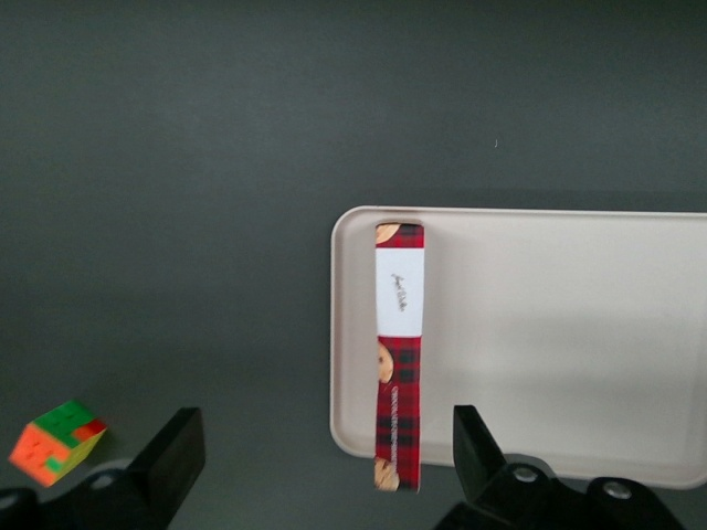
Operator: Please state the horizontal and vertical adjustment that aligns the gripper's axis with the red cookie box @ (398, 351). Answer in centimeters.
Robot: Right by 4.7 centimeters / down by 4.4 centimeters.
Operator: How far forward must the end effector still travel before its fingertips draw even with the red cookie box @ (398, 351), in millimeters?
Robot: About 180 millimeters.
